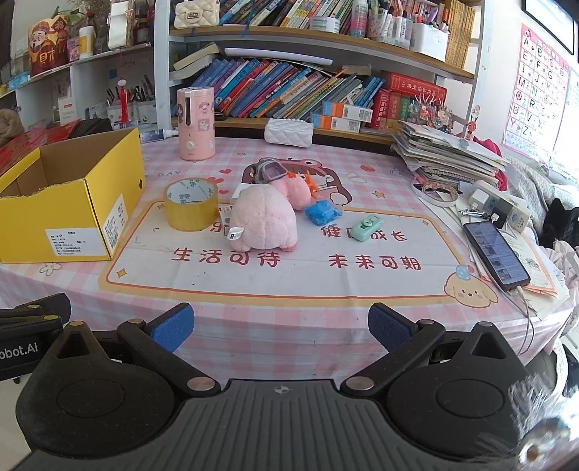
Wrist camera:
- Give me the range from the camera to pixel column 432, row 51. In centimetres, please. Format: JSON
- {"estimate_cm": 51.5}
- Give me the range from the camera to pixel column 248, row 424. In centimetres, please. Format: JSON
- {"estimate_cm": 4.4}
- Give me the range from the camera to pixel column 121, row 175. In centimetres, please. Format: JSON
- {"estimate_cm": 33.4}
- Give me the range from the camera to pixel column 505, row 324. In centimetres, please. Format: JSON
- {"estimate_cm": 25.7}
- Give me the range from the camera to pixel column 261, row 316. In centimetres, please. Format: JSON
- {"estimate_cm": 26.2}
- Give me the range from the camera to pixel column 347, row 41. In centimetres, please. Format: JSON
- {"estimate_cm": 56.1}
